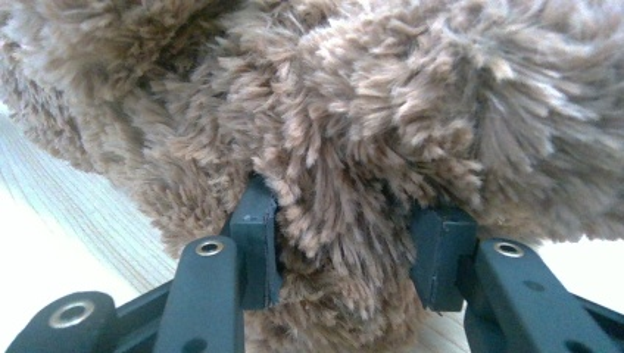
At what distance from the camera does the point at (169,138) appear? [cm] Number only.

9.4

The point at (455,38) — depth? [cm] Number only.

6.3

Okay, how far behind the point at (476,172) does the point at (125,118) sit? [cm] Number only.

3.2

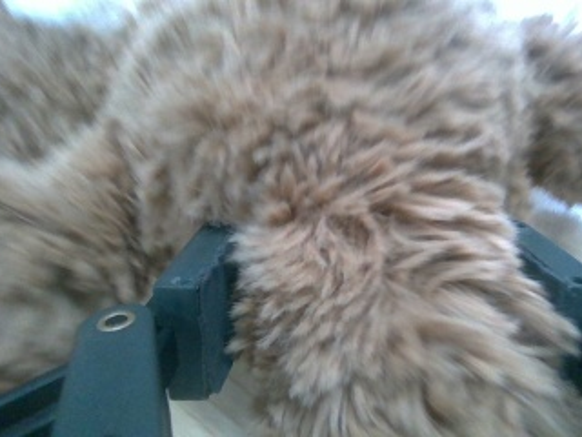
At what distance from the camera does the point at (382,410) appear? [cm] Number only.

7.2

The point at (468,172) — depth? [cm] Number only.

8.3

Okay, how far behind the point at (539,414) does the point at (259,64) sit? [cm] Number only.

2.4

